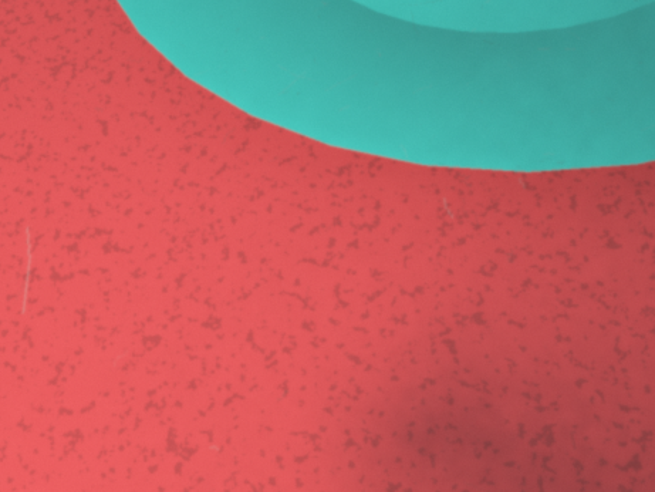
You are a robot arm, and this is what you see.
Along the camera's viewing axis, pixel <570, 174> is 15.8 centimeters out.
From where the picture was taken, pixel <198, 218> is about 16.0 centimeters away.
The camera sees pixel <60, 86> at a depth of 18.1 centimeters.
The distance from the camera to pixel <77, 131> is 17.4 centimeters.
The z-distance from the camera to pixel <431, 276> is 14.9 centimeters.
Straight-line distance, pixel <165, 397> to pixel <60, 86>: 8.0 centimeters.
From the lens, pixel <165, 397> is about 14.2 centimeters away.
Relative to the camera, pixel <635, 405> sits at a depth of 13.5 centimeters.
